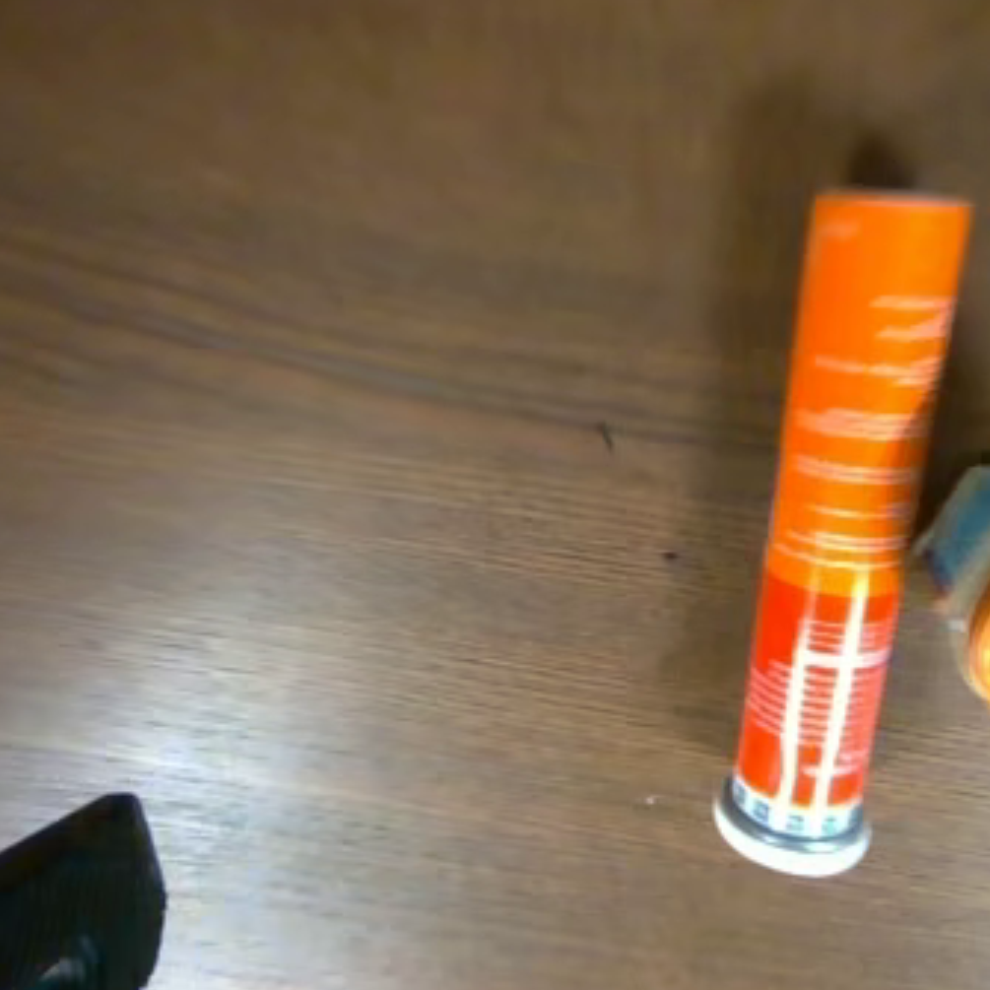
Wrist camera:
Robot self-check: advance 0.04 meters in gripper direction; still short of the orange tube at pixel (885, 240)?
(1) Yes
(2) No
1
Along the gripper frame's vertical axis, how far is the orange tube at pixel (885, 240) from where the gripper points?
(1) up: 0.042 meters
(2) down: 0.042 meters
1
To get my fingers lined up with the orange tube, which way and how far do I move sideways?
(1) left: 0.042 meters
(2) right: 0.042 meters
2
